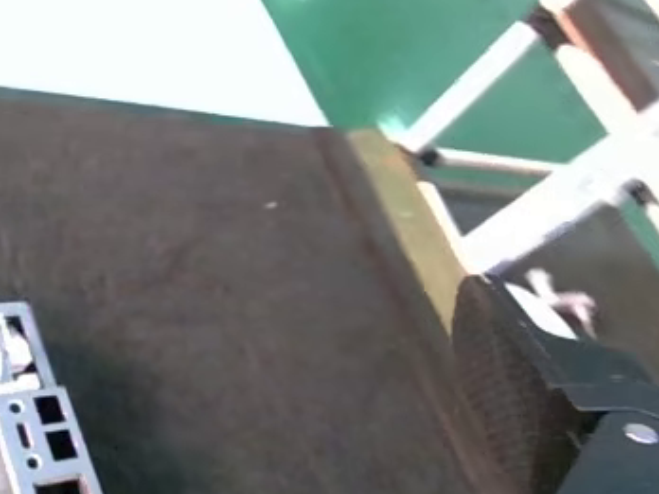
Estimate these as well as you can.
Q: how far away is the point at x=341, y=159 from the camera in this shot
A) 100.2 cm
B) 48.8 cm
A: B
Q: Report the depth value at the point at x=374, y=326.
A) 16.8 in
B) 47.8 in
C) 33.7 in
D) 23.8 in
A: A
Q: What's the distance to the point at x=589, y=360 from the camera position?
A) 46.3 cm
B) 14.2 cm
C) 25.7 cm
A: B
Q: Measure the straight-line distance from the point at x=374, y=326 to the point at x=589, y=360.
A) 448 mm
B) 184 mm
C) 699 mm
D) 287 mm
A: D
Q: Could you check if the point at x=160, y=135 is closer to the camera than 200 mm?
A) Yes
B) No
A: B
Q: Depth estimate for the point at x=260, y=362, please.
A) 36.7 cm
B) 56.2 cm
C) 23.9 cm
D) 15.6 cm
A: A
